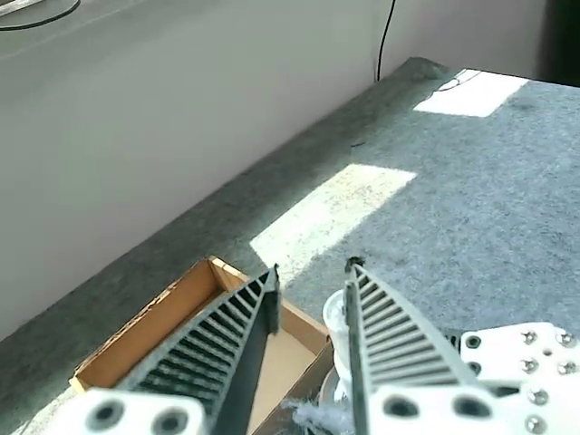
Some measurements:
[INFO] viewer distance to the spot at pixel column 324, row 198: 457 millimeters
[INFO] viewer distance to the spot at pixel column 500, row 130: 474 millimeters
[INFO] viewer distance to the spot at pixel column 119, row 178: 448 millimeters
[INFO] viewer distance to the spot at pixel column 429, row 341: 93 millimeters
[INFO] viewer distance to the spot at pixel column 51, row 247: 427 millimeters
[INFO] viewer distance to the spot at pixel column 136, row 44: 406 millimeters
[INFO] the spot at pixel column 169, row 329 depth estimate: 378 millimeters
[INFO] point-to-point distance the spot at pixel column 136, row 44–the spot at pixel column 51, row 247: 225 millimeters
